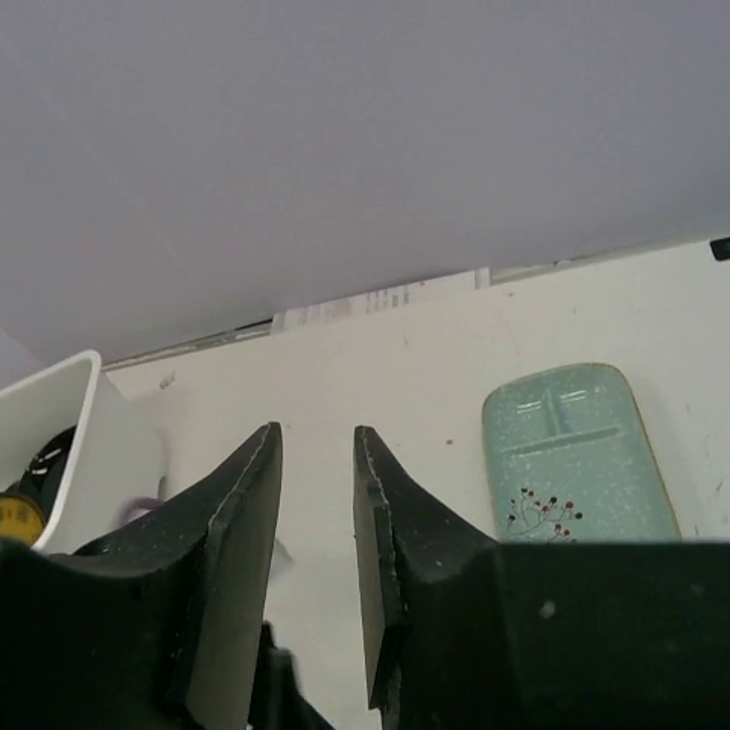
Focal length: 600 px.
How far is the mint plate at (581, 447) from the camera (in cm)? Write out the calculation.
Physical size ≈ 13.9 cm
Edges: (487, 473), (651, 447)
Size in the image = √((651 − 487)² + (473 − 447)²) = 166 px
Distance from the camera = focal length × physical size ÷ size in the image = 600 × 13.9 ÷ 166 = 50.2 cm
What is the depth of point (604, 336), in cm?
60.0
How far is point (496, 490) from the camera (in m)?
0.537
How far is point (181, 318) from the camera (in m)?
0.935
